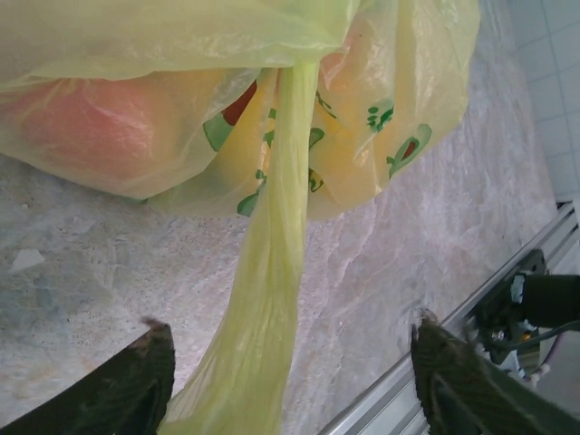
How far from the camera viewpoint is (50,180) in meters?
0.16

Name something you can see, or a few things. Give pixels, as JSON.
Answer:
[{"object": "reddish-orange fruit", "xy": [73, 122]}, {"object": "bag", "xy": [390, 82]}]

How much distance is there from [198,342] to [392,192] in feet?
0.67

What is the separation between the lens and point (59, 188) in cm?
16.2

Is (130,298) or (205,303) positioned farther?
(205,303)

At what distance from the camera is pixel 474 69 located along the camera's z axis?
44.6 cm

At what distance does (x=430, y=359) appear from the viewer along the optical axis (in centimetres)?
8.4

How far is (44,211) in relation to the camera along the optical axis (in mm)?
158

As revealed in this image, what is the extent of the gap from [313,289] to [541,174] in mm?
498

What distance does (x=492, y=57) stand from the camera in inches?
19.12

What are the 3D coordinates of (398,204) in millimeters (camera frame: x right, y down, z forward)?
(97, -13, 315)

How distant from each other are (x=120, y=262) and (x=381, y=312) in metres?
0.20

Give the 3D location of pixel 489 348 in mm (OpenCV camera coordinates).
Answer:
(213, 137, 373)

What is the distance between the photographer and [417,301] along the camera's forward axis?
31.4cm

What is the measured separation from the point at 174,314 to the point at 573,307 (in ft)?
1.31

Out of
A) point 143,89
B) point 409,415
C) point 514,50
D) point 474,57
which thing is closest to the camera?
point 143,89

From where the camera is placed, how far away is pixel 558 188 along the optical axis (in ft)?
2.07

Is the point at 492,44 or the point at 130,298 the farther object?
the point at 492,44
